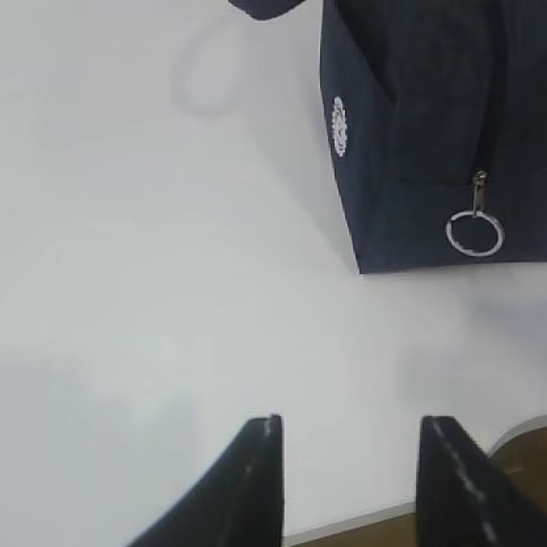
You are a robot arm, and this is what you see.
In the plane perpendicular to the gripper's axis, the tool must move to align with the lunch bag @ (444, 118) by 5 cm to the right and 4 cm up.
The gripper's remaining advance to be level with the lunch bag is 21 cm.
